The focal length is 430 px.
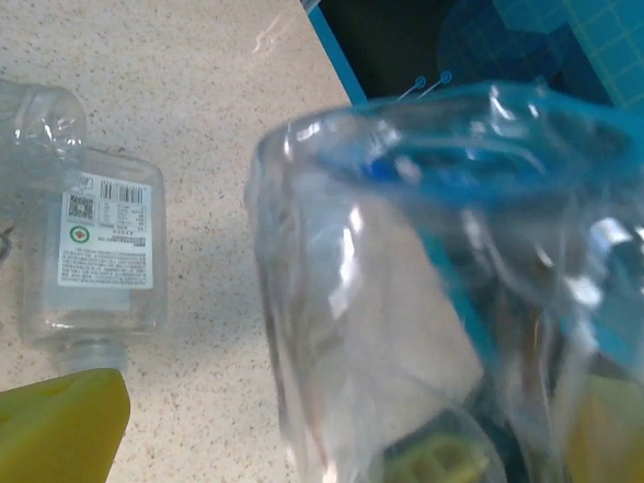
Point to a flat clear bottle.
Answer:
(102, 249)

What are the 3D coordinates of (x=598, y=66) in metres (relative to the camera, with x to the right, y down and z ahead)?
(0.342, -0.216, 0.511)

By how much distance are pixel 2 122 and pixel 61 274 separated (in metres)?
0.094

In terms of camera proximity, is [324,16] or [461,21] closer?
[461,21]

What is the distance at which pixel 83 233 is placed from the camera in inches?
11.37

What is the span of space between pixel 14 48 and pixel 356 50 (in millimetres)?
509

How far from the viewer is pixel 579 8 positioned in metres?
0.509

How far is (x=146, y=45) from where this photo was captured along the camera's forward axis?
1.477 feet

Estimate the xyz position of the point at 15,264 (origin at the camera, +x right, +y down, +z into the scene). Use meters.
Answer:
(-0.215, 0.016, 0.301)

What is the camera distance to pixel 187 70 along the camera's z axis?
0.476m

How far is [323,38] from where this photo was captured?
707mm

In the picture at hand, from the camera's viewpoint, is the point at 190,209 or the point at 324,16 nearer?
the point at 190,209

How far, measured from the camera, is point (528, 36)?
55.1 cm

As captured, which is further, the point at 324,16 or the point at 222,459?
the point at 324,16

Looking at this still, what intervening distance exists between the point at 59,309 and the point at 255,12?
19.74 inches

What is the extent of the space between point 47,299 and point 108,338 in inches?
1.85

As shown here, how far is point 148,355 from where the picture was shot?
0.335 meters

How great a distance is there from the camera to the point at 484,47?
1.935 ft
